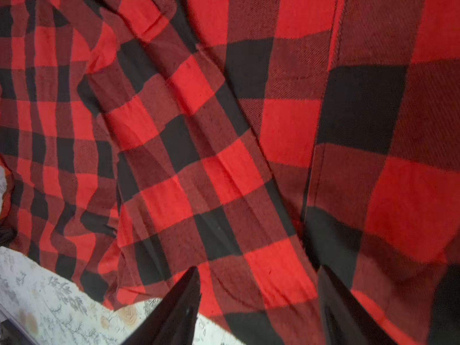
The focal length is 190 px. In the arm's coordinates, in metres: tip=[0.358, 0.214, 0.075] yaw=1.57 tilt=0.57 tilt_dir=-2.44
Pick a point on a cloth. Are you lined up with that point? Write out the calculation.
Cloth: at (255, 149)
Going straight down, the gripper lands at: (280, 242)
Gap right in the picture: about -0.018 m
Gap up in the picture: about 0.061 m
Picture right, in the arm's axes = (cos(yaw), sin(yaw)) = (cos(1.57), sin(1.57)) = (0.001, 1.000)
Picture up, in the arm's axes = (-sin(yaw), cos(yaw)) = (-1.000, 0.001)
Move = gap right * picture right + gap up * picture up = -0.018 * (0.001, 1.000) + 0.061 * (-1.000, 0.001) = (-0.061, -0.018) m
Goal = tip + move = (0.358, 0.214) + (-0.061, -0.018) = (0.297, 0.196) m
Length of the move = sqrt((-0.061)^2 + (-0.018)^2) = 0.064 m
Lined up (within 0.02 m)? 0.064 >= 0.02, so no
